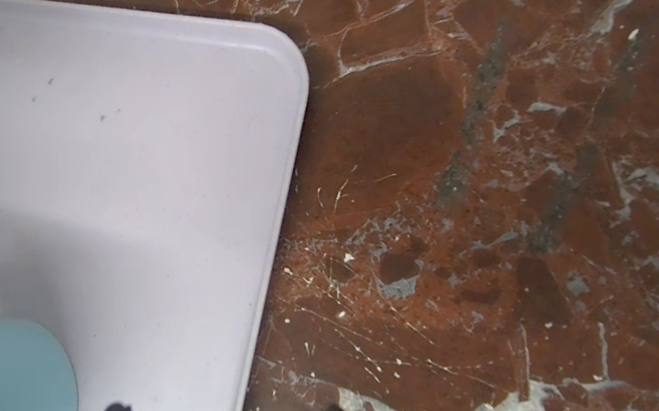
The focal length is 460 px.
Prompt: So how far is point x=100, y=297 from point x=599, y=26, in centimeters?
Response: 27.5 cm

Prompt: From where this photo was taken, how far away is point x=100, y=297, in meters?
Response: 0.233 m

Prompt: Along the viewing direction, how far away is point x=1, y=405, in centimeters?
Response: 18.0 cm

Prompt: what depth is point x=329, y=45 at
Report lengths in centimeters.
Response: 25.1 cm

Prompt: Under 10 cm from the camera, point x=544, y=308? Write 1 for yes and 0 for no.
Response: 0

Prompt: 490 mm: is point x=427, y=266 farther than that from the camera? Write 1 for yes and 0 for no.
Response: 0

